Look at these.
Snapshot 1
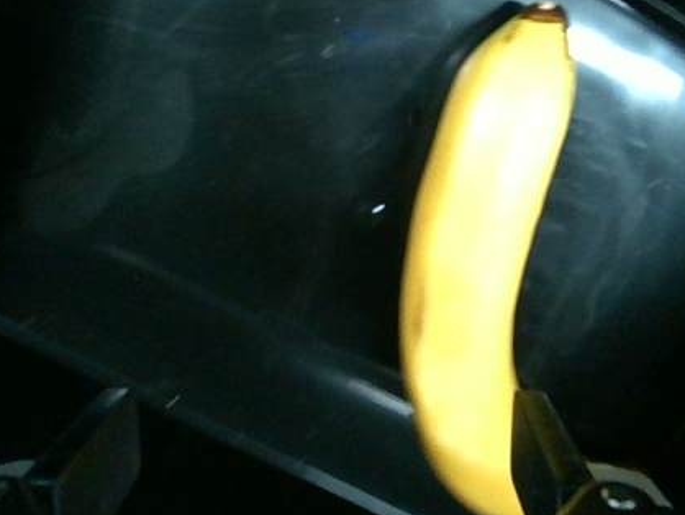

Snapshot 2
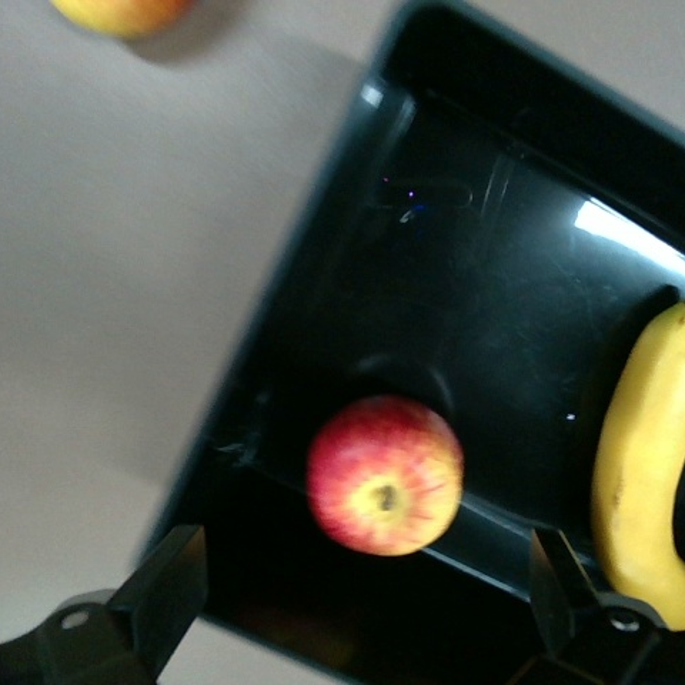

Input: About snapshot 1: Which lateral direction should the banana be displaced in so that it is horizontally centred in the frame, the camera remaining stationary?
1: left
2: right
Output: 1
